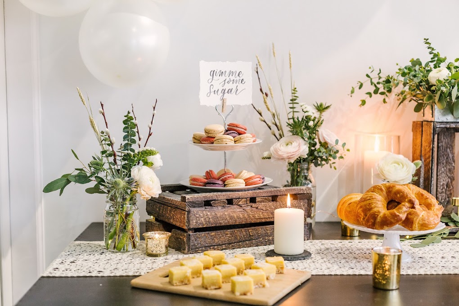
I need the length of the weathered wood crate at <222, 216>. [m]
0.44
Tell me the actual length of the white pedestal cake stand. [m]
0.26
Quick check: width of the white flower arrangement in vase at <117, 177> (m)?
0.30
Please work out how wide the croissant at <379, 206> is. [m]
0.15
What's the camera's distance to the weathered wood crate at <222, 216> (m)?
1.97
